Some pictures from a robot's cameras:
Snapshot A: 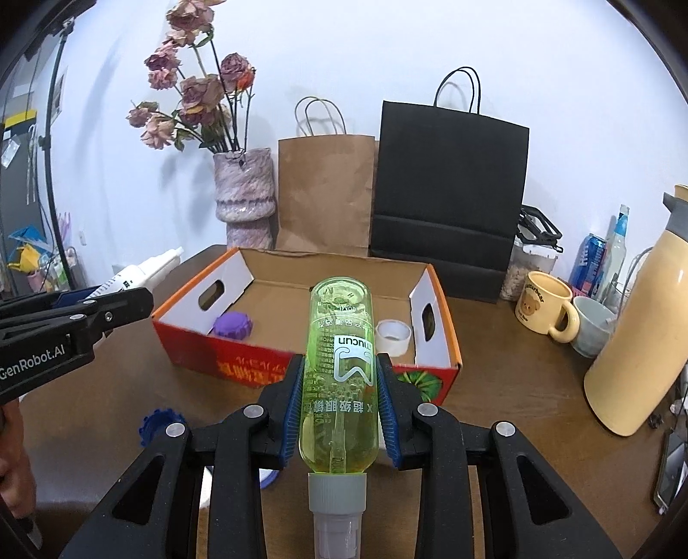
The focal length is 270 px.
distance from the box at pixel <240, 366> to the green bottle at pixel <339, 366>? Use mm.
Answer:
185 mm.
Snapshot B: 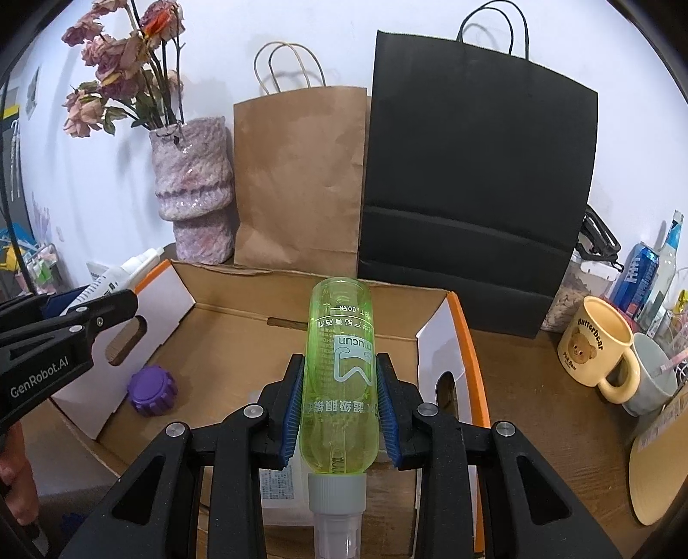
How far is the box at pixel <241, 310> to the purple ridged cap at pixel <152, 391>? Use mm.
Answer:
145 mm.
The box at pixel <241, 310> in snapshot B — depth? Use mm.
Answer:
298 mm.
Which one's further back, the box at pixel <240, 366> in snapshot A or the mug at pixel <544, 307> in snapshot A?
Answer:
The mug.
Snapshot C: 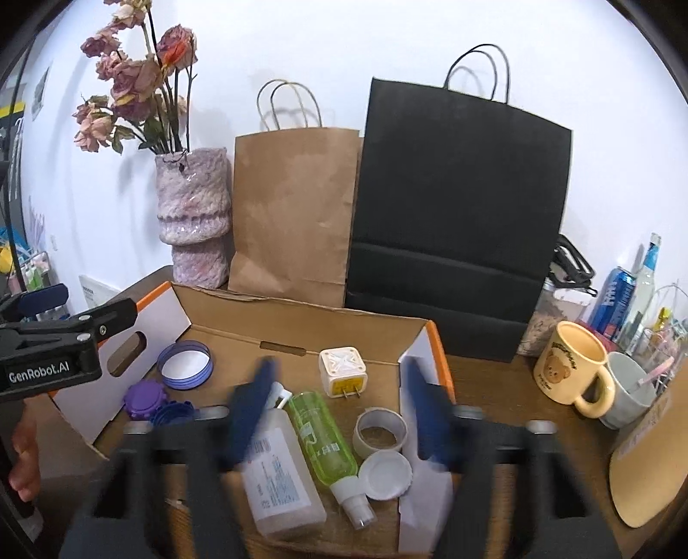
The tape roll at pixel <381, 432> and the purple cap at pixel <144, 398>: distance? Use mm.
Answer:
231 mm.
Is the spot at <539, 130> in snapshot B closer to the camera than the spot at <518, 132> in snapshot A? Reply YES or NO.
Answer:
YES.
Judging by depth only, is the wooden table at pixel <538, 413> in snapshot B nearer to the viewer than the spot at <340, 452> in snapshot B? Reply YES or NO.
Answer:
NO.
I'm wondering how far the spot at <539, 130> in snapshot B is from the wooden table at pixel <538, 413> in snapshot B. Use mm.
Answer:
282 mm.
